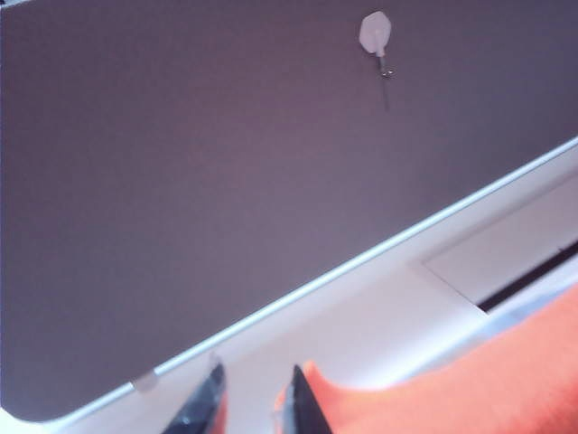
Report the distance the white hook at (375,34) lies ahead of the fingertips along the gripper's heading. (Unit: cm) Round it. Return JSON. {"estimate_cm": 31}
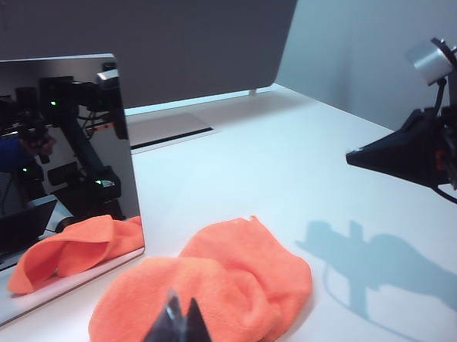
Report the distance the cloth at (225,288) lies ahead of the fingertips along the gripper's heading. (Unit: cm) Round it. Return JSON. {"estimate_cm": 18}
